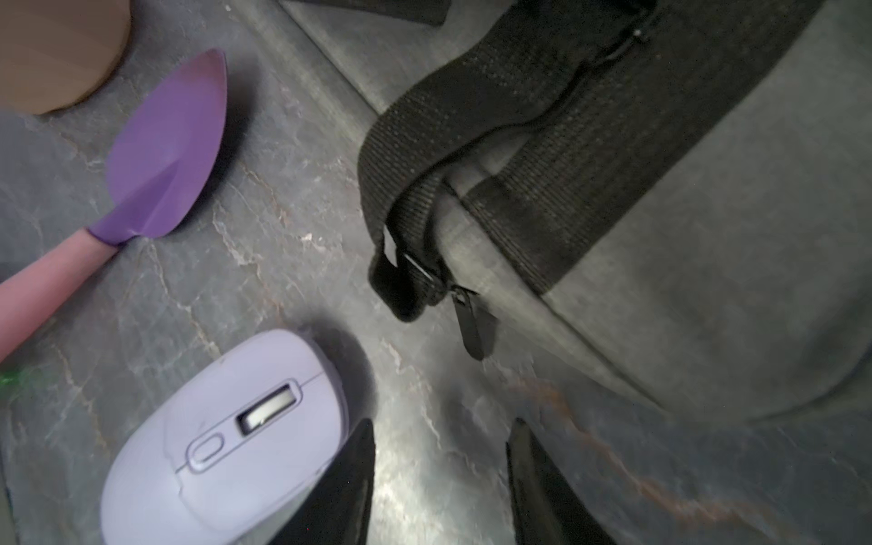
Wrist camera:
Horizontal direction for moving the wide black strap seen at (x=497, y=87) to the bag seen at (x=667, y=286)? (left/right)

right

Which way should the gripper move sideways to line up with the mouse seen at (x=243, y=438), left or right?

left

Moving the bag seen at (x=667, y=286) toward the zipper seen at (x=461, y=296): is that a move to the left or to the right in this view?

left

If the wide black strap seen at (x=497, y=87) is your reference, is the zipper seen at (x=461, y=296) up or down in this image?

down

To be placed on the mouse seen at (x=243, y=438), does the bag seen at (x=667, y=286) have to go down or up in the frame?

down

